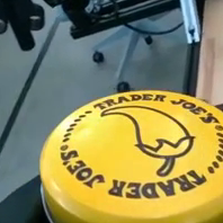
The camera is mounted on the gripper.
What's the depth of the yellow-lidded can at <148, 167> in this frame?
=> 7 cm
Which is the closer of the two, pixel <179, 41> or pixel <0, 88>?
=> pixel <179, 41>
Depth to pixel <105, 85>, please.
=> 205 cm
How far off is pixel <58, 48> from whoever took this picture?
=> 258 cm
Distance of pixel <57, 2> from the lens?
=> 73 cm
